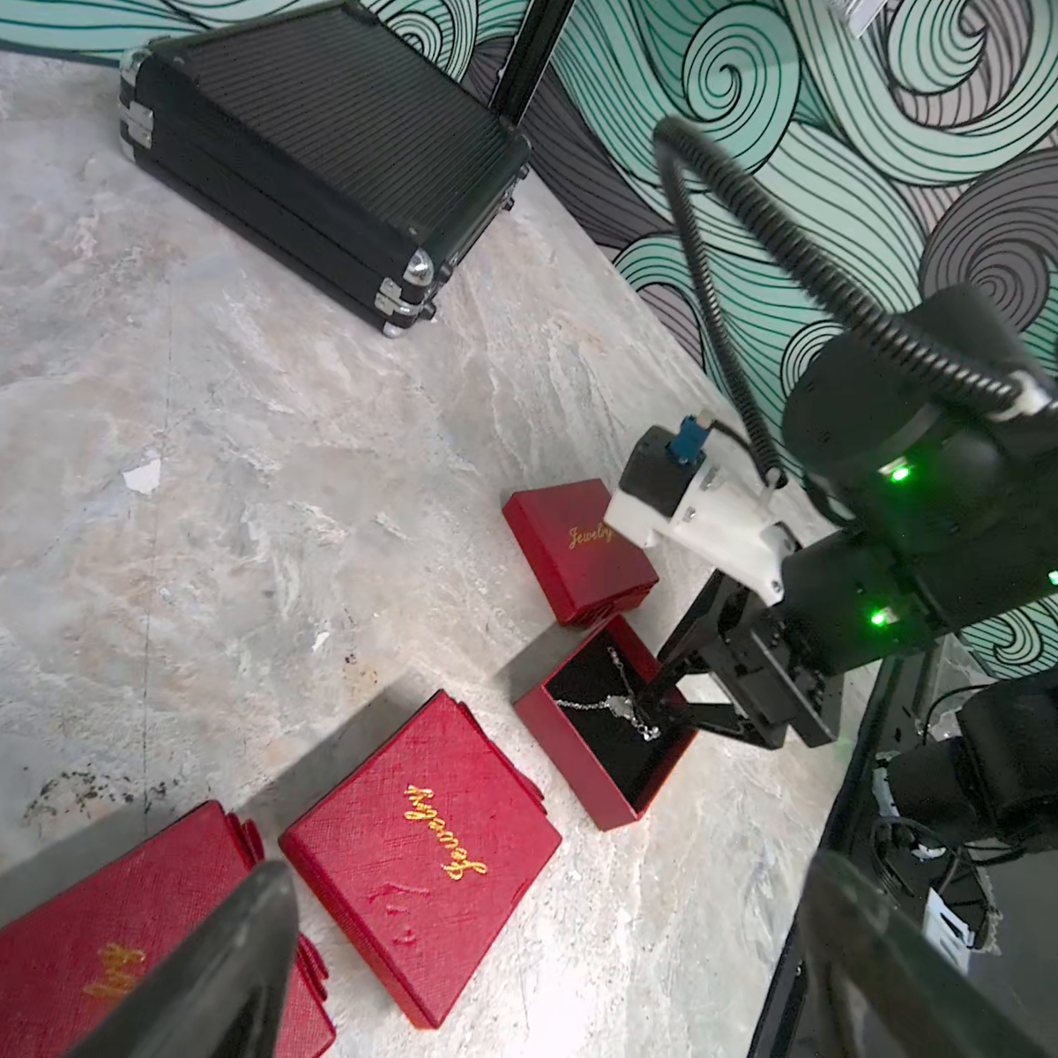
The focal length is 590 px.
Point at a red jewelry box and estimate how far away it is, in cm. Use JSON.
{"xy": [427, 843], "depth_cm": 23.7}
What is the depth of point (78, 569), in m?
0.253
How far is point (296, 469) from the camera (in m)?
0.335
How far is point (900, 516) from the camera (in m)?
0.218
